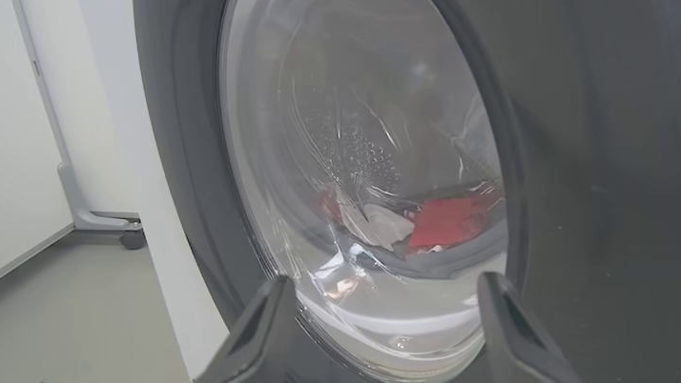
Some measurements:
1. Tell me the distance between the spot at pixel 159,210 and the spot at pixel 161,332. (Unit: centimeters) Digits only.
39.1
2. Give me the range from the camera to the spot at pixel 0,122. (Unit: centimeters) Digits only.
94.7
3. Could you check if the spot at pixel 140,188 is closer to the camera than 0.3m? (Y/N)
N
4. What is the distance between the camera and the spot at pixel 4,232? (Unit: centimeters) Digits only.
96.2
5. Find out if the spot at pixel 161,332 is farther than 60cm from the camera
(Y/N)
Y
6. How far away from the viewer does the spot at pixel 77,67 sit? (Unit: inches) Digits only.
39.3
